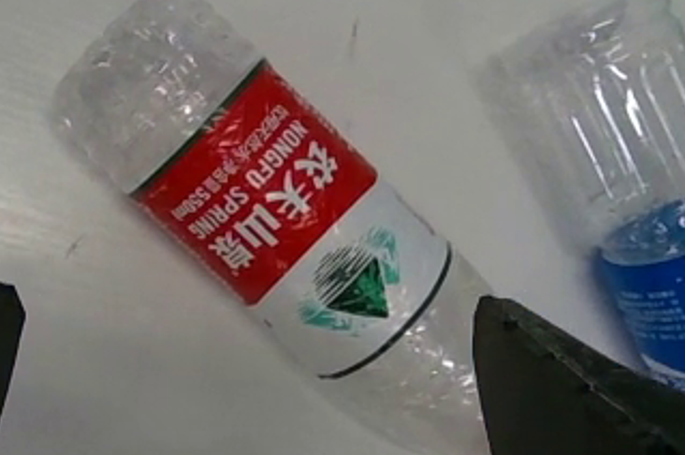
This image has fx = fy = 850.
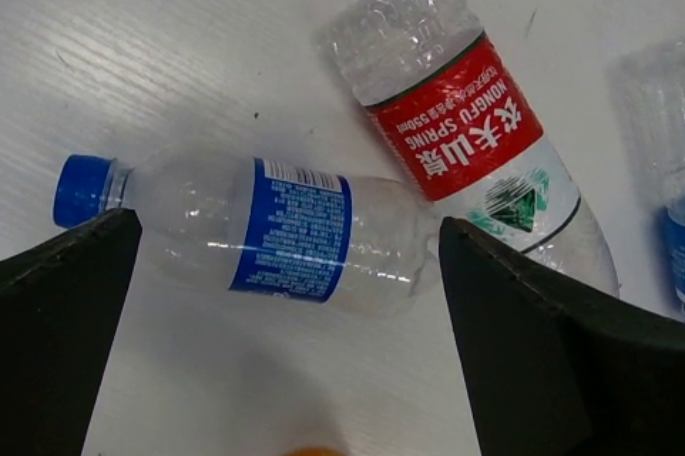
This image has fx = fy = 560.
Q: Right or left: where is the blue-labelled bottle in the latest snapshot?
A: left
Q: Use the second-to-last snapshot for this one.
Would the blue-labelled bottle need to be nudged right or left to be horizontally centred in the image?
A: left
